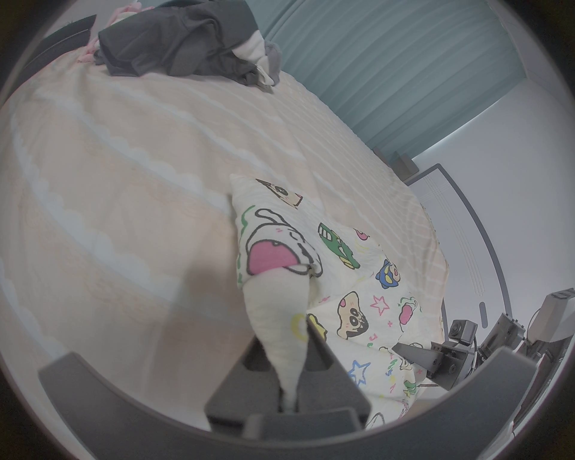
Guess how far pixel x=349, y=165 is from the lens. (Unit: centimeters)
41.5
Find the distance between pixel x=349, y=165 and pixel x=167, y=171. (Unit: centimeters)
44.2
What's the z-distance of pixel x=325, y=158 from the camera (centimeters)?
31.4
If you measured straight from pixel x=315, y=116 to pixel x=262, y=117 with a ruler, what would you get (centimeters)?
35.4
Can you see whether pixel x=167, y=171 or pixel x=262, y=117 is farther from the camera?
pixel x=262, y=117
